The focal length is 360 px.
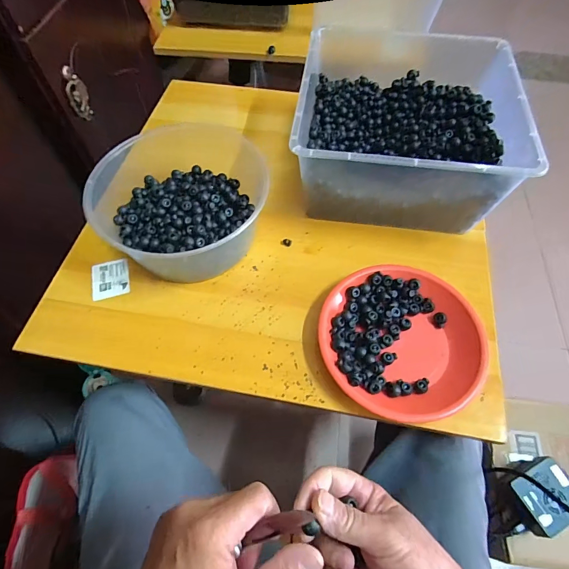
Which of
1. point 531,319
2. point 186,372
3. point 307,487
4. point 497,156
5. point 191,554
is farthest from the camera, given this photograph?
point 531,319

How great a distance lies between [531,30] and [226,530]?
2.620 m

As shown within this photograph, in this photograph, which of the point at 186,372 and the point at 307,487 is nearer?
the point at 307,487

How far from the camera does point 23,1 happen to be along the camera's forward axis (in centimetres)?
48.0

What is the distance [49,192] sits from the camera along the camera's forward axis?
65.4 cm

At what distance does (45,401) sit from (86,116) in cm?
53.9

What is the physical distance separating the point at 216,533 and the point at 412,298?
1.134ft

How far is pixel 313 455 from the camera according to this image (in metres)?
0.834

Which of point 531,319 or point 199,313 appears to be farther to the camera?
point 531,319

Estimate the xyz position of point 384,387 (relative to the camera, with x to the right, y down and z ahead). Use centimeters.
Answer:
(11.7, 12.0, 42.6)

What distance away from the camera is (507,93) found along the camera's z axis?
50.4 cm

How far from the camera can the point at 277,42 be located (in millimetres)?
785

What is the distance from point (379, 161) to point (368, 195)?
3.23 inches

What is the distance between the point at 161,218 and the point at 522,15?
2442 mm

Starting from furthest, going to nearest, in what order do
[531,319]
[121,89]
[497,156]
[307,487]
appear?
[531,319]
[121,89]
[497,156]
[307,487]

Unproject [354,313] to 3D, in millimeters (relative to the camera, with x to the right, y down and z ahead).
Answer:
(88, 36, 461)

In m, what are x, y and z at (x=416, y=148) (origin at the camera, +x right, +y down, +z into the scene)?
(0.200, -0.206, 0.553)

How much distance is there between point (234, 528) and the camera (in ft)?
0.815

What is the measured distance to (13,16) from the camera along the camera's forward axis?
1.550 feet

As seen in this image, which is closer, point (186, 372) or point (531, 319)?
point (186, 372)

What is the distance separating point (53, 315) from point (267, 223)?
313 millimetres

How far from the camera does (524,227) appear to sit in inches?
43.76

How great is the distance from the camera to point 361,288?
0.475 metres
